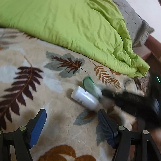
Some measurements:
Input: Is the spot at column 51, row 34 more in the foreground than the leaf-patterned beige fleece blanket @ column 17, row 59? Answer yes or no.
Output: no
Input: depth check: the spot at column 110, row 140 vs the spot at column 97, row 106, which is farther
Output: the spot at column 97, row 106
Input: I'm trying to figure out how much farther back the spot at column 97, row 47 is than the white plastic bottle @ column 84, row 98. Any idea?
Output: 9.8 inches
